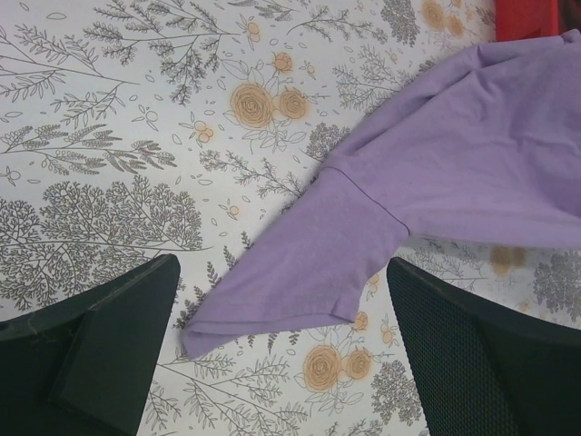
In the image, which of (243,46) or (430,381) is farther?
(243,46)

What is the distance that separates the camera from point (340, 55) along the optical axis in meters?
0.357

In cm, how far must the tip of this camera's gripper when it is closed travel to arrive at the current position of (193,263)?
13.9

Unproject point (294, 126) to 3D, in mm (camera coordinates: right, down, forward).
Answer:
(10, -86, 323)

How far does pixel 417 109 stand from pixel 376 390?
28.3 centimetres

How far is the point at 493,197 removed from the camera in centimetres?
38.7

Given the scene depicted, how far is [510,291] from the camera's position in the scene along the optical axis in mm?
453

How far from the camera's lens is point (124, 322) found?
0.101 m

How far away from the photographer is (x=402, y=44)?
40.0 centimetres

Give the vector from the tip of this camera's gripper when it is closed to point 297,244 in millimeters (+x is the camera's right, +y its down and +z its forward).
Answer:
(13, 1, 139)

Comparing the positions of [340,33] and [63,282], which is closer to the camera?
[63,282]

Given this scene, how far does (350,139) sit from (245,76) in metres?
0.112

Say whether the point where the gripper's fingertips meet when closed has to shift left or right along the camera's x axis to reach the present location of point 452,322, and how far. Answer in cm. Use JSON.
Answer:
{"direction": "right", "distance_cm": 4.5}

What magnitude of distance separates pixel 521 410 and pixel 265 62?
31.2 centimetres

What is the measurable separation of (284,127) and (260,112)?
0.026m

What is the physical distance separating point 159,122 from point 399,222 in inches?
9.00

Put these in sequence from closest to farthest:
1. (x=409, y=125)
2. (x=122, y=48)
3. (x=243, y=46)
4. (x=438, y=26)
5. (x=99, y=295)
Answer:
(x=99, y=295) → (x=122, y=48) → (x=243, y=46) → (x=409, y=125) → (x=438, y=26)

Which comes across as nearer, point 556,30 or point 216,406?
point 216,406

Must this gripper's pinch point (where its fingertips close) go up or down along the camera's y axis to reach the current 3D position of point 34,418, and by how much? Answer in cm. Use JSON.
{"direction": "down", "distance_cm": 2.0}

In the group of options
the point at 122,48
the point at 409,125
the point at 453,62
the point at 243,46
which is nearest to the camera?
the point at 122,48

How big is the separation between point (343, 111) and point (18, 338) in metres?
0.335

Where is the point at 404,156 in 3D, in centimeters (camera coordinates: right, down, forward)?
(12.1, -6.4, 35.4)

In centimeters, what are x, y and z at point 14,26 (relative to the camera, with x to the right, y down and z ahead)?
(-17.6, -12.7, 23.0)

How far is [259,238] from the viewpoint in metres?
0.297

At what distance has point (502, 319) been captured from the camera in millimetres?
82

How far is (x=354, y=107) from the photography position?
35.9 cm

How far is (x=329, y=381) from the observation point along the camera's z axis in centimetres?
31.7
